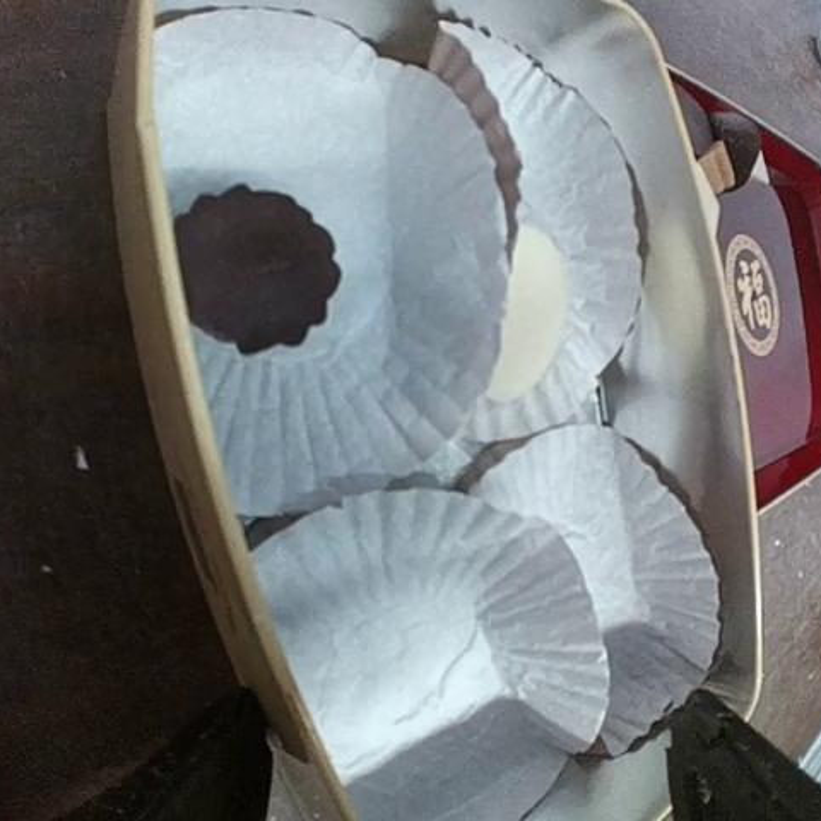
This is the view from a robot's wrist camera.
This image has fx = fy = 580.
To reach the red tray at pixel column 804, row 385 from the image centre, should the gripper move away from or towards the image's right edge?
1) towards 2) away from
1
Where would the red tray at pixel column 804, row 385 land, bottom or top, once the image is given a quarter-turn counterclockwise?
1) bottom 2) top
2
